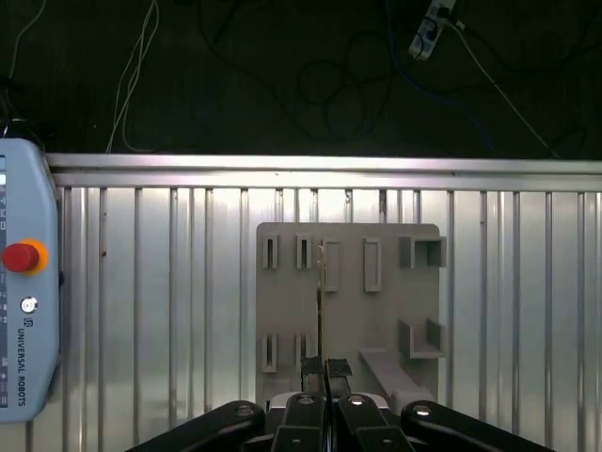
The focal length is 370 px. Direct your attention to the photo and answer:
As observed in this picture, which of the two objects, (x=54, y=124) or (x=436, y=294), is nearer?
(x=436, y=294)

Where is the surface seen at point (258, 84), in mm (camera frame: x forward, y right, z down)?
(1260, -140, -499)

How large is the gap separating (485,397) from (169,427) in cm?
36.6

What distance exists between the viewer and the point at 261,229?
41.9 centimetres

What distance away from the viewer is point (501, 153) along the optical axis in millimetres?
1292

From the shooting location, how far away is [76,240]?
41.7 centimetres

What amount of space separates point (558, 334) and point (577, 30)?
4.530 feet

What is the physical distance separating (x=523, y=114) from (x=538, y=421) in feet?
3.89

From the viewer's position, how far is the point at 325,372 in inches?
5.76

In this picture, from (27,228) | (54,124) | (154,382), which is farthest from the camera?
(54,124)

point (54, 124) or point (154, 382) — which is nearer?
point (154, 382)

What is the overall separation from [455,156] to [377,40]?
0.48 m

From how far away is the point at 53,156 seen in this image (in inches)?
16.38

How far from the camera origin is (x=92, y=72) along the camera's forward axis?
124.5 cm

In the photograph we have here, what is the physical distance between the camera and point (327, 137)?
49.92 inches

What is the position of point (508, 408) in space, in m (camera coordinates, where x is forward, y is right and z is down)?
(0.432, 0.245, 0.207)

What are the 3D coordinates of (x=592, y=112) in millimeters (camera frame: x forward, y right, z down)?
(1303, 1036, -421)

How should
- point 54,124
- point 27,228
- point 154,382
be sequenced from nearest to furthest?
point 27,228 < point 154,382 < point 54,124

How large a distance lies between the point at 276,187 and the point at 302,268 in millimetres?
97

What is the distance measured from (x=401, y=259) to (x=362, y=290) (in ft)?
0.18

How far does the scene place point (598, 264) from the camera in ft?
1.44

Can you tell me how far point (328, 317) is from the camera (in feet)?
1.37

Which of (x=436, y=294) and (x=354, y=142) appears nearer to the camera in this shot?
(x=436, y=294)
